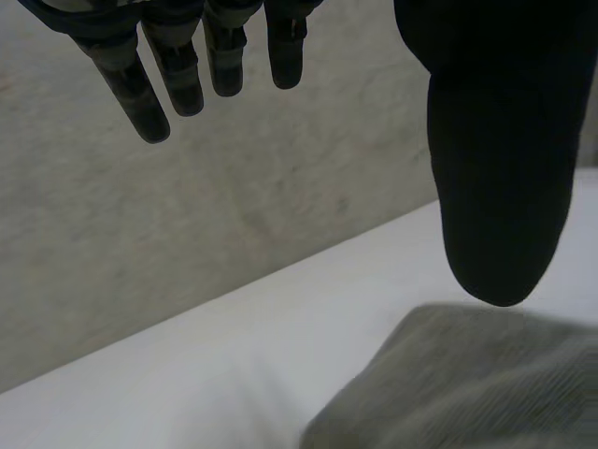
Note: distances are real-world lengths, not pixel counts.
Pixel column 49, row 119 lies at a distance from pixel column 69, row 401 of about 15.3 in.
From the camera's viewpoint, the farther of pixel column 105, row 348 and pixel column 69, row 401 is pixel column 105, row 348.
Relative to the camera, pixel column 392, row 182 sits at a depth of 30.5 in.
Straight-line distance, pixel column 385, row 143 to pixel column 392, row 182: 3.3 in.
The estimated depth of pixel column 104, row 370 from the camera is 20.1 in.
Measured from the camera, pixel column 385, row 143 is 29.8 in away.
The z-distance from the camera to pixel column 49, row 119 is 20.6 in.
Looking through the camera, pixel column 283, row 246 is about 27.1 in away.
